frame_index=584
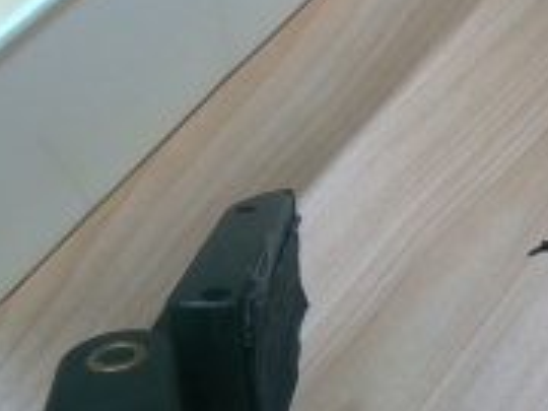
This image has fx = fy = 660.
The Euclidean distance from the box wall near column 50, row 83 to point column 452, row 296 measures 11.3 cm.
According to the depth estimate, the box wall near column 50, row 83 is 14.5 cm from the camera.
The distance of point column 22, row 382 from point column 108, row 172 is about 5.8 cm.
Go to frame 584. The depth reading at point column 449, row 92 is 20.9 cm.
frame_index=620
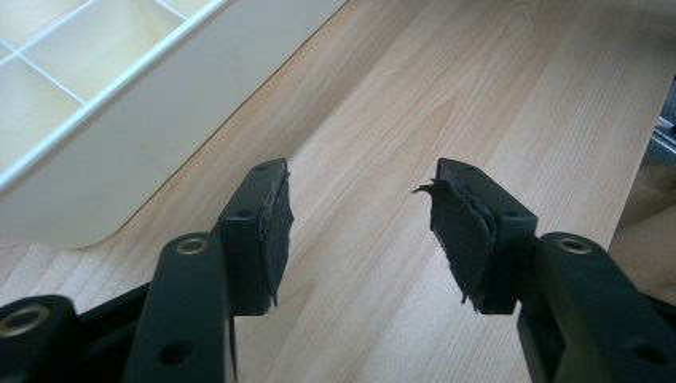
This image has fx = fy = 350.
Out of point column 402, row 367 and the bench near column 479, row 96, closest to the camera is point column 402, row 367.
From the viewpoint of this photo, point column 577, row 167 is 21.4 cm away.
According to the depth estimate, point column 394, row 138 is 20.5 cm from the camera.
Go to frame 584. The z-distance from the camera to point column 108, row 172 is 18.6 cm.
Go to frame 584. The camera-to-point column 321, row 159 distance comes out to 20.1 cm.
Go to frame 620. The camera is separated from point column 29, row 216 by 11.2 cm.
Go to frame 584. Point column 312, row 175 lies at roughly 19.9 cm from the camera.
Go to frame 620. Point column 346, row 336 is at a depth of 16.4 cm.
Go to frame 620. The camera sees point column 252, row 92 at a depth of 19.6 cm.
